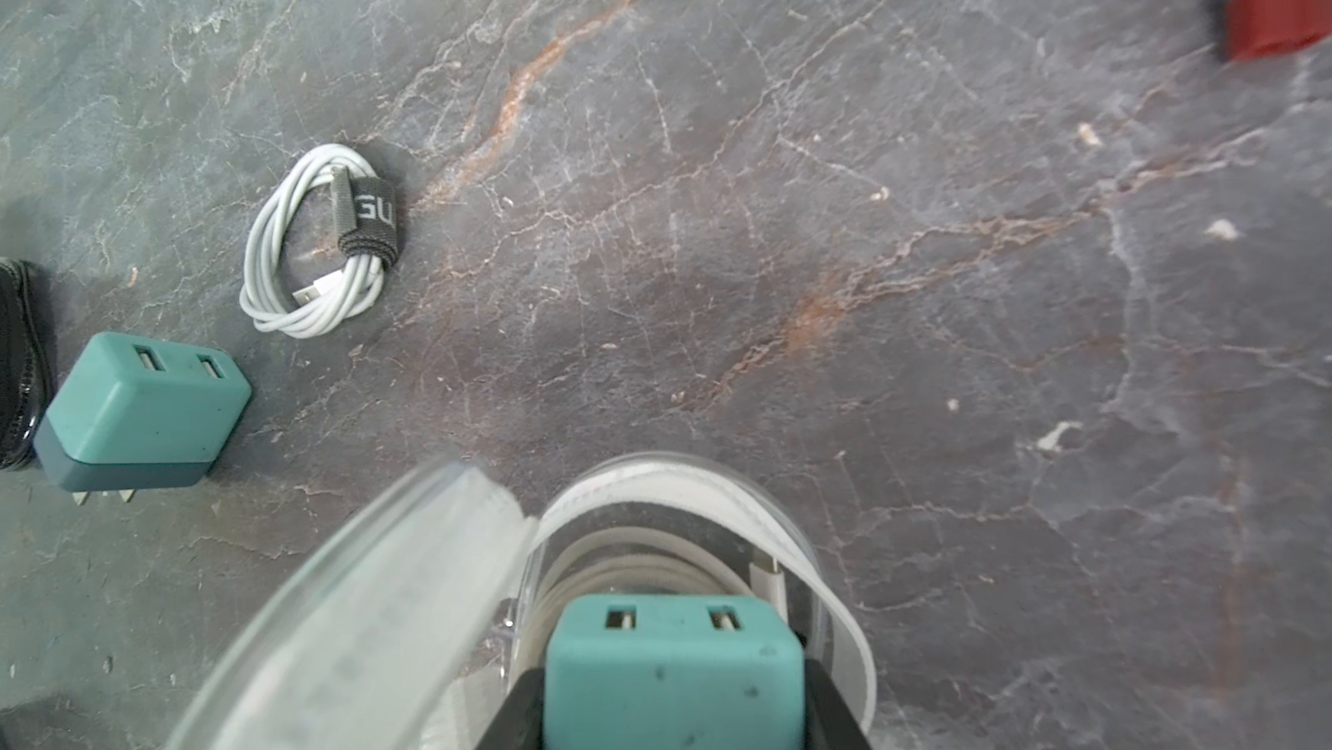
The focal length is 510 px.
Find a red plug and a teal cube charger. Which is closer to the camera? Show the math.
Red plug: at (1265, 6), depth ≈ 9.3 cm
Teal cube charger: at (149, 402), depth ≈ 16.7 cm
Depths: 9.3 < 16.7
Closer to the camera: red plug
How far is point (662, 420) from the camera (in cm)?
13.8
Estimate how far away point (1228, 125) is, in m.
0.101
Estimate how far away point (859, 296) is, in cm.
12.3
